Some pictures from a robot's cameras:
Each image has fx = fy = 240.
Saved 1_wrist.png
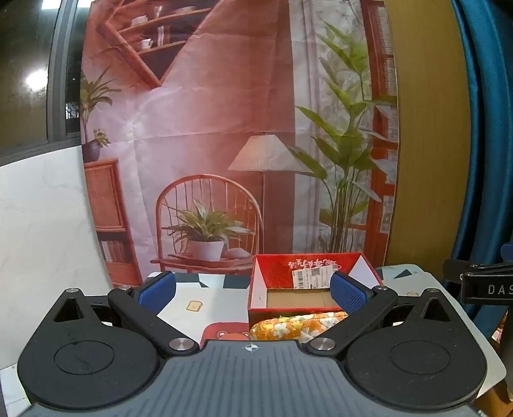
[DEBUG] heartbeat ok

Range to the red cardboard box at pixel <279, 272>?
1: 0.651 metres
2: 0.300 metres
1

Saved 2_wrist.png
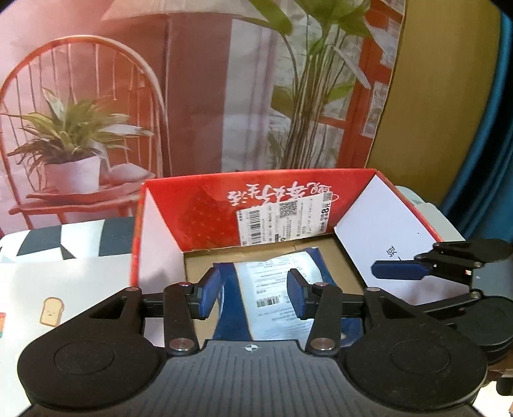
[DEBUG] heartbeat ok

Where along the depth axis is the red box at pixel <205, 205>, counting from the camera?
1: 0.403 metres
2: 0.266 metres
2

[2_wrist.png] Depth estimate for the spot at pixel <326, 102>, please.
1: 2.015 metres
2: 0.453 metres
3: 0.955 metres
2

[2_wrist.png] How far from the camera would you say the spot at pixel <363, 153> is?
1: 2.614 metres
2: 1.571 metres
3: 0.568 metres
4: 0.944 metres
3

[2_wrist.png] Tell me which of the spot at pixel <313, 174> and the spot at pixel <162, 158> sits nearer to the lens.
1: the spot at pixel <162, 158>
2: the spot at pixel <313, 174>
2

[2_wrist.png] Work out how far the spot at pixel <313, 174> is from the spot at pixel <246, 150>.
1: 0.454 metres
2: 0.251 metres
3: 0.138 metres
2

